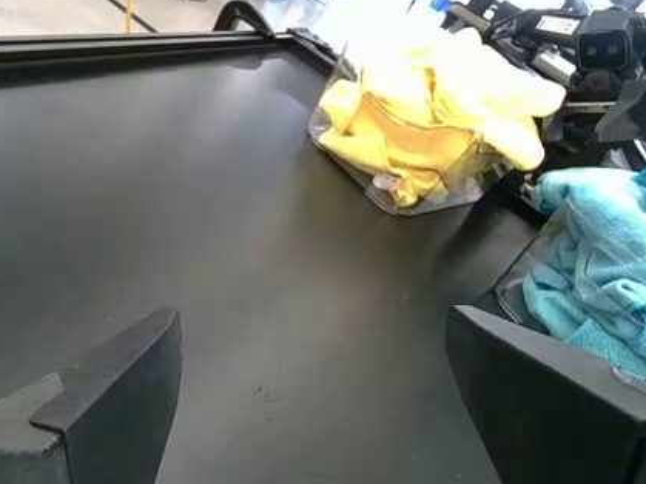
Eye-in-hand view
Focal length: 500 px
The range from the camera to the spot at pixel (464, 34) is 511 millimeters.
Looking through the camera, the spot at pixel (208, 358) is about 258 millimeters away.
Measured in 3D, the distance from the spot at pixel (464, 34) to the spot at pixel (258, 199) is 278 millimeters.
